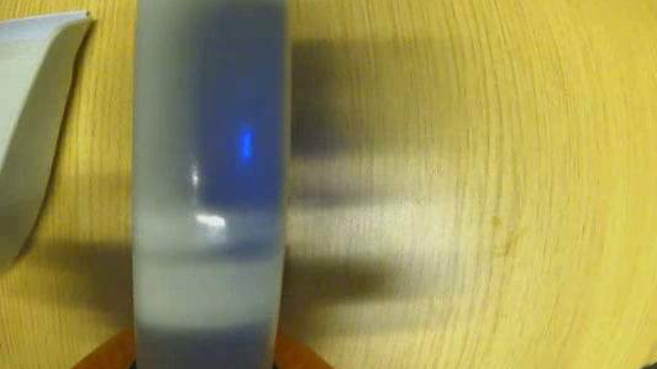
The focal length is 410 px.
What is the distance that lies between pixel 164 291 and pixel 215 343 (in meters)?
0.019

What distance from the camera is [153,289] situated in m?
0.082

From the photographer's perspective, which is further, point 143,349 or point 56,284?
point 56,284

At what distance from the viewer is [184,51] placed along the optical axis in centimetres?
7.6

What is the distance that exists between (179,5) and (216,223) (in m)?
0.056

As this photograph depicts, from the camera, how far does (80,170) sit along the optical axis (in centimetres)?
12.6

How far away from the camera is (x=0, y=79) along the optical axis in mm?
117

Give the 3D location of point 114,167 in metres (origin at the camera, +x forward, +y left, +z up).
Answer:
(0.127, 0.076, 0.007)

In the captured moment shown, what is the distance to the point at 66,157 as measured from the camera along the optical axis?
0.408 feet

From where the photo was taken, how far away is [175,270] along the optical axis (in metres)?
0.081

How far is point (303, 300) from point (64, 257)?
96 mm

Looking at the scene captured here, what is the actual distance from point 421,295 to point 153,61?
0.420 ft

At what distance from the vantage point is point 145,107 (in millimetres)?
79

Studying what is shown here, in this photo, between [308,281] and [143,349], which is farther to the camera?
[308,281]

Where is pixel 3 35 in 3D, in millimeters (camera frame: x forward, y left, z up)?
(114, 132, 75)

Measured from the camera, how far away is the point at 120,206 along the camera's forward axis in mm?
130

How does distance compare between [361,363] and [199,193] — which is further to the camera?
[361,363]

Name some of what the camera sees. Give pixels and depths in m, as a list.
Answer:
- broom [209,191]: 0.080 m
